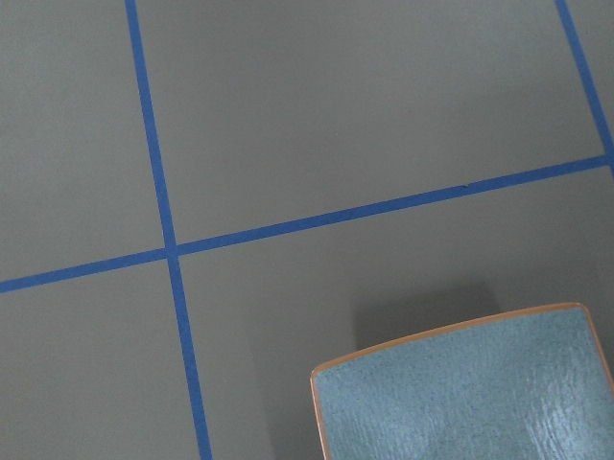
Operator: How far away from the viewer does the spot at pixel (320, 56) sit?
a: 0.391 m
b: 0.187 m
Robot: a
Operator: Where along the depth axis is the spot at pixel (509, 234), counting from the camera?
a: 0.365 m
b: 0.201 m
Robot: a
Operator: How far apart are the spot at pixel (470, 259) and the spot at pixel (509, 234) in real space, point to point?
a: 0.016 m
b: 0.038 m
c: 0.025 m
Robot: b
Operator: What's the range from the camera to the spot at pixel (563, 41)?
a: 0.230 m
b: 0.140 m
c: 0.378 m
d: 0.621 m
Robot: c
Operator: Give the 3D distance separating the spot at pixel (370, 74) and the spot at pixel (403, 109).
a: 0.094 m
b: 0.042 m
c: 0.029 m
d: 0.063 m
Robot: b
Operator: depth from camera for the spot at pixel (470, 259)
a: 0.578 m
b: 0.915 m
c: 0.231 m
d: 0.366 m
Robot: d
